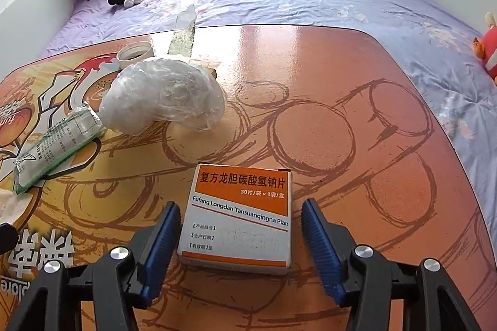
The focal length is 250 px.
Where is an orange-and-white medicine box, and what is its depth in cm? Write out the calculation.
Location: (238, 221)
Opposite edges: (185, 214), (291, 223)
Size in pixels = √((291 − 185)² + (223 − 214)²) = 106 px
Actual size ≈ 4.8 cm
Distance from the camera = focal length × actual size / size in pixels = 250 × 4.8 / 106 = 11.3 cm
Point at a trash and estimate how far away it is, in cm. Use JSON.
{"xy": [155, 89], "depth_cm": 13.7}
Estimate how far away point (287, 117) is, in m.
0.169
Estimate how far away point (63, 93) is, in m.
0.203
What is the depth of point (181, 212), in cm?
12.6
